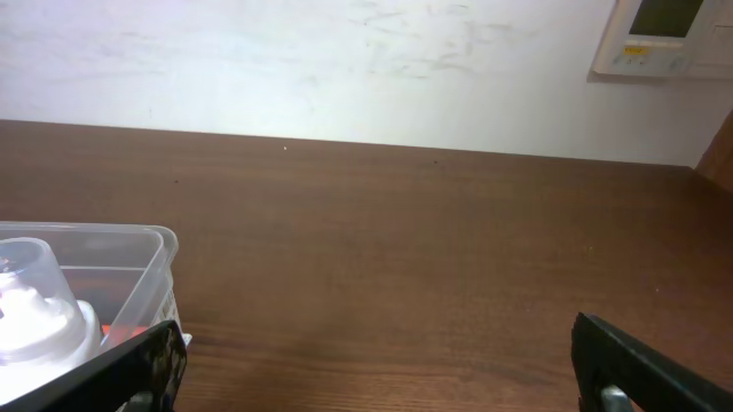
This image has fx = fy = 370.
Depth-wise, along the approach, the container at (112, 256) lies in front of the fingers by 5.4 inches.
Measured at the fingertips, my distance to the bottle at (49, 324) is 5.6 inches.
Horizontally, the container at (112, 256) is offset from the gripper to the left.
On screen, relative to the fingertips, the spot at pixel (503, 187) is higher.
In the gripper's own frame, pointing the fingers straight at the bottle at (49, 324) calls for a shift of 5.1 inches to the left and 1.5 inches down.
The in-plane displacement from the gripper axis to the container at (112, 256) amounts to 6.6 inches to the left and 2.5 inches down.
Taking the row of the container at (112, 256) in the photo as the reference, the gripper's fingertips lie below it.
